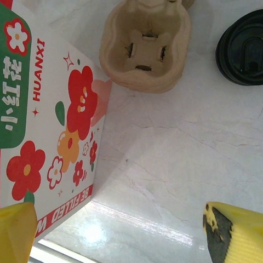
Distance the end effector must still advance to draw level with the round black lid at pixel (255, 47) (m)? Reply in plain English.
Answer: 0.236 metres ahead.
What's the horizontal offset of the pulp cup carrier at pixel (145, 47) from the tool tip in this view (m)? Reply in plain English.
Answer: Roughly 0.040 metres right for the pulp cup carrier at pixel (145, 47).
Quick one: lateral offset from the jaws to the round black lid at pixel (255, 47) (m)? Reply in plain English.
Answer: Looks like 0.182 metres right.
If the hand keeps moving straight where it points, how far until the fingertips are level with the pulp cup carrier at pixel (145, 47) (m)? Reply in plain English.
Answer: Estimated 0.255 metres.
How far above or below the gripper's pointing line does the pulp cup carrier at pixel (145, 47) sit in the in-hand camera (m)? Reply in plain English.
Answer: I'd say 0.047 metres up.
